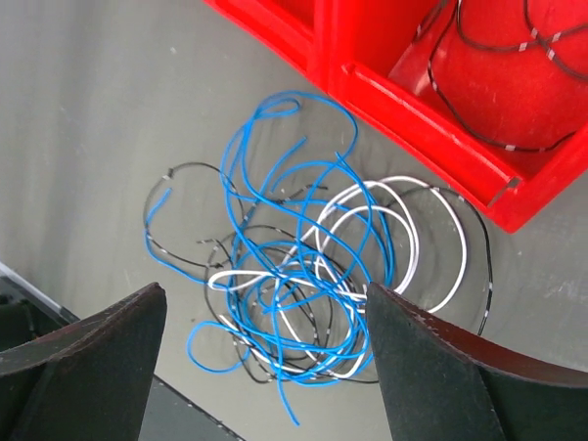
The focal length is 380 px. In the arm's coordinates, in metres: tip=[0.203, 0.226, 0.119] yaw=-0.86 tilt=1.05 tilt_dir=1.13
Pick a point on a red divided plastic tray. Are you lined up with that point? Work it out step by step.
Red divided plastic tray: pixel (354, 48)
Where the gripper would land if lowered straight down: (365, 276)
Error right in the picture ≈ 0.017 m (measured in the arm's xy plane; from this camera angle, the point appears left of the landing spot)
Error up in the picture ≈ 0.115 m
Picture right, in the arm's axes = (cos(yaw), sin(yaw)) = (cos(-0.86), sin(-0.86)) = (0.652, -0.758)
Picture up, in the arm's axes = (-sin(yaw), cos(yaw)) = (0.758, 0.652)
Move = error right × picture right + error up × picture up = 0.017 × (0.652, -0.758) + 0.115 × (0.758, 0.652) = (0.098, 0.062) m
Goal = tip + move = (0.203, 0.226) + (0.098, 0.062) = (0.301, 0.288) m
Length of the move = √(0.098² + 0.062²) = 0.116 m
Lined up (within 0.02 m)? 0.116 ≥ 0.02, so no
